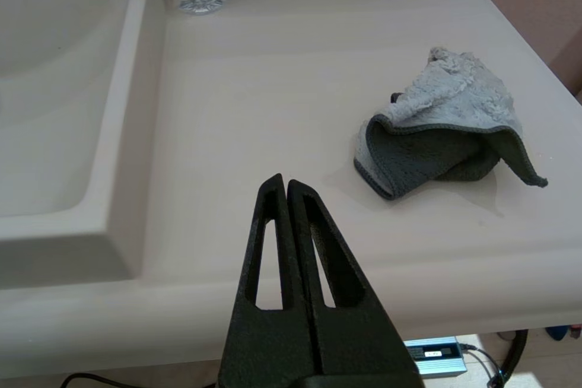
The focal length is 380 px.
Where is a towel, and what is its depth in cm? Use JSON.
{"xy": [440, 136], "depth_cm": 25.6}
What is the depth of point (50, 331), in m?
0.227
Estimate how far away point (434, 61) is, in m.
0.254
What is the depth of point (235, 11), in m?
0.402
